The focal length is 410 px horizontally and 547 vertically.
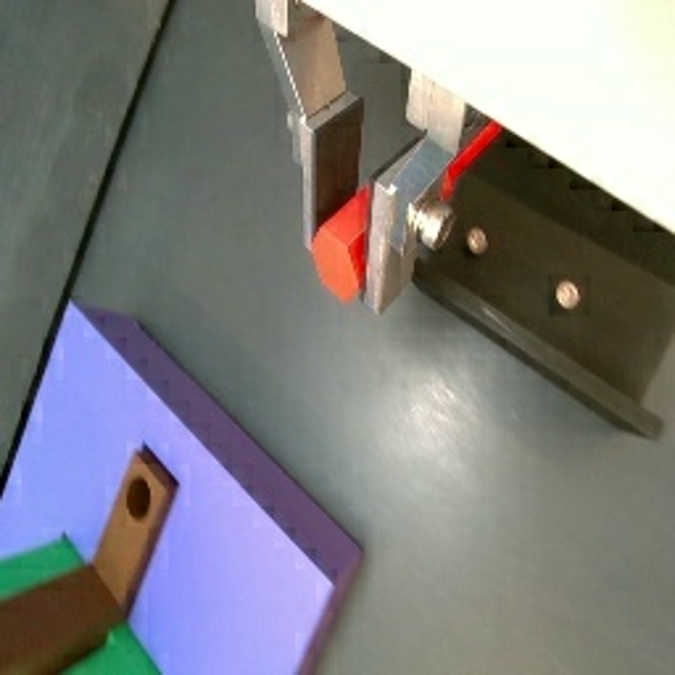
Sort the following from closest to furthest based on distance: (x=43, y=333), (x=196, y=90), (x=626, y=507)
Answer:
1. (x=626, y=507)
2. (x=196, y=90)
3. (x=43, y=333)

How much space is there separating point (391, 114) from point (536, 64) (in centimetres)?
21.7

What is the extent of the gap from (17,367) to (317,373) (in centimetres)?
28.0

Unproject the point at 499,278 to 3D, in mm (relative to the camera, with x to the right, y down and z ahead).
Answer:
(94, -26, 227)

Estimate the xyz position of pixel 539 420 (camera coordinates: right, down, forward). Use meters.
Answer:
(0.113, 0.032, 0.221)

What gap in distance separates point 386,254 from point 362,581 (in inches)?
7.00

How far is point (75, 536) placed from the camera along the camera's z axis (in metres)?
0.267

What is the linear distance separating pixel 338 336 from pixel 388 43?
193 mm

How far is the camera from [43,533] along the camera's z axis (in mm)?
278

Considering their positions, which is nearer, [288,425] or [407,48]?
[407,48]

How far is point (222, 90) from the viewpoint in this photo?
0.317 metres

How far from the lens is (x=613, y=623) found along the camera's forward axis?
0.202 m

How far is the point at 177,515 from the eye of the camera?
9.36 inches

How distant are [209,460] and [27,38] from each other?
0.285m

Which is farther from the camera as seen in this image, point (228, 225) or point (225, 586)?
point (228, 225)

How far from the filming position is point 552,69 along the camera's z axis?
61mm

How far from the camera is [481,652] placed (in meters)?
0.223

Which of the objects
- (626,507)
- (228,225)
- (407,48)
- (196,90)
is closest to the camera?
(407,48)

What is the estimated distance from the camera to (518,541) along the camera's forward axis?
22.0cm

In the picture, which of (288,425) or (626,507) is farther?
(288,425)

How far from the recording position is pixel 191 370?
30.9cm

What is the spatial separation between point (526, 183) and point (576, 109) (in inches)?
7.00

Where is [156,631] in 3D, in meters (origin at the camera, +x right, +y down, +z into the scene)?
(-0.100, 0.127, 0.238)
